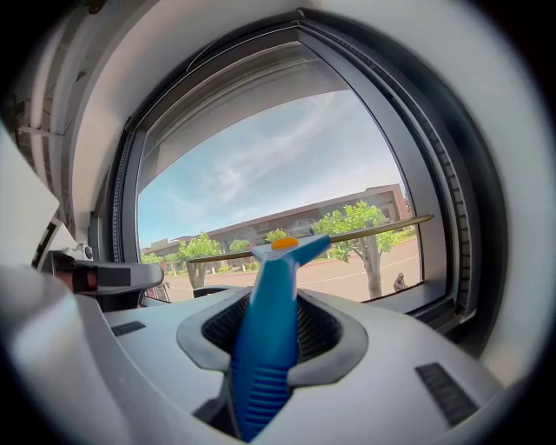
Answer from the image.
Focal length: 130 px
(1) Please estimate how far the surface at (231,344) lies from the surface at (319,298). Give it in centimeters. A rough figure will do. Return JSON.
Solution: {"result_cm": 6}
(2) What distance separates the surface at (314,324) from the camera (centimeters)? A rough figure will do. Return JSON.
Solution: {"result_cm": 7}
(3) Give me the depth of the surface at (340,311). Give it in centimeters. A rough figure will do. Return JSON.
Solution: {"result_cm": 6}
